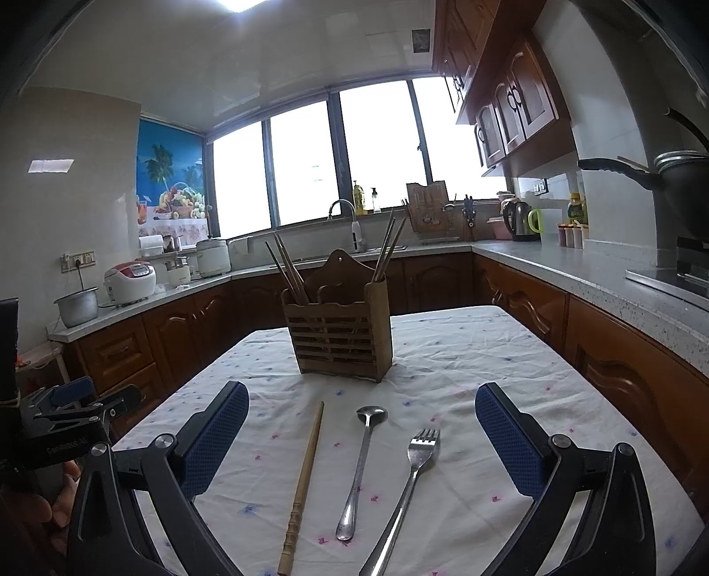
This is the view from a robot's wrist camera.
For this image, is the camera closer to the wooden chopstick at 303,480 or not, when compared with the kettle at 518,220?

Yep.

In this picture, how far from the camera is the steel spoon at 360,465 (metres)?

0.206 metres.

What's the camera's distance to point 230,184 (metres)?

2.000 metres.

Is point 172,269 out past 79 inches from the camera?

Nope.

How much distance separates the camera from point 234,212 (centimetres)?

204.6 centimetres.

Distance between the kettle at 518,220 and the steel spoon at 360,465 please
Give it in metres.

1.374 metres.

